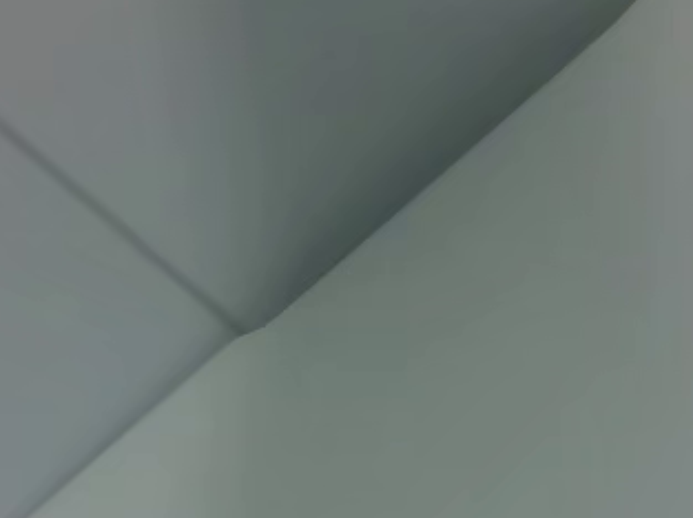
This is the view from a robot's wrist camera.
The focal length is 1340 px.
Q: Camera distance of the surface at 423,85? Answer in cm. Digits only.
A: 90.3
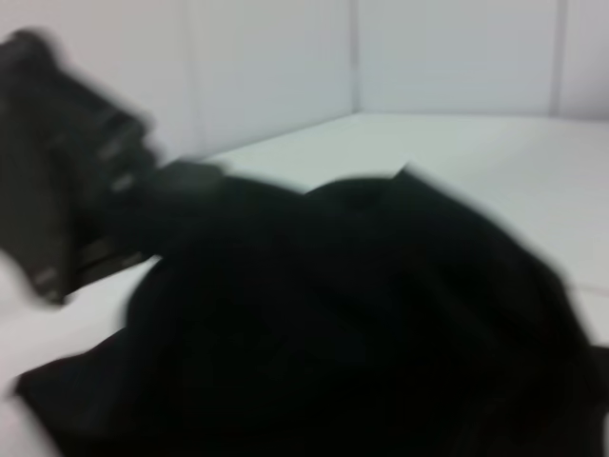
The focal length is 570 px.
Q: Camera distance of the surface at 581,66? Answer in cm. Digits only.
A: 92.1
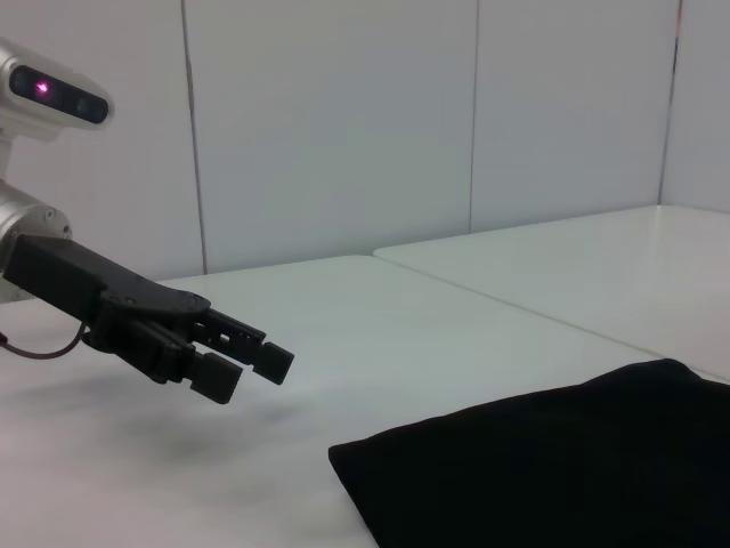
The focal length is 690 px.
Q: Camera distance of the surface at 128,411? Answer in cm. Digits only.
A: 45.1
